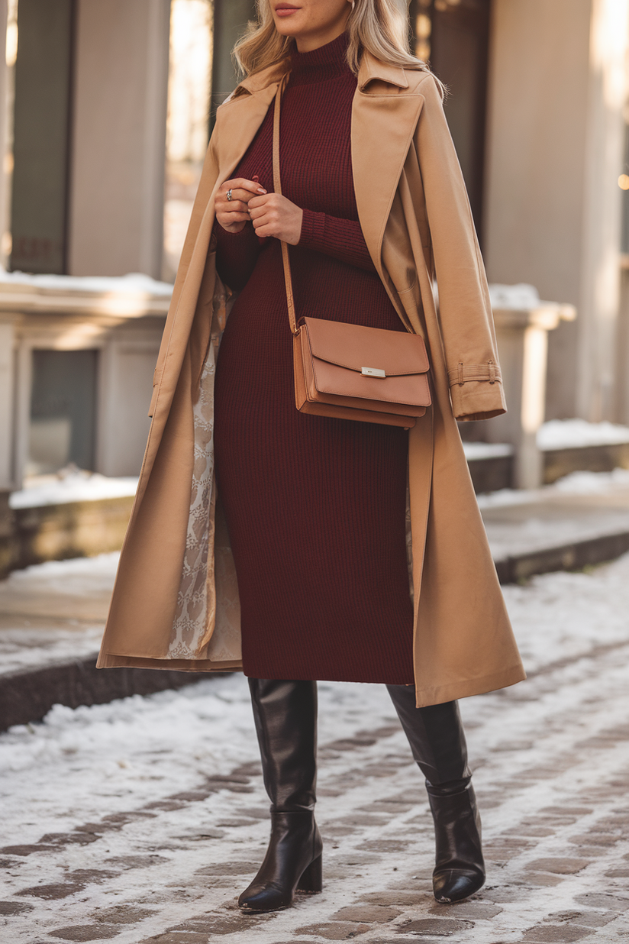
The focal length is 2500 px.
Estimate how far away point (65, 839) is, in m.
6.08
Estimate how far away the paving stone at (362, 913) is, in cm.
512.4
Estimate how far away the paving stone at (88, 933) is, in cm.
488.5
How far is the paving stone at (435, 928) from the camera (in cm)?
497.3
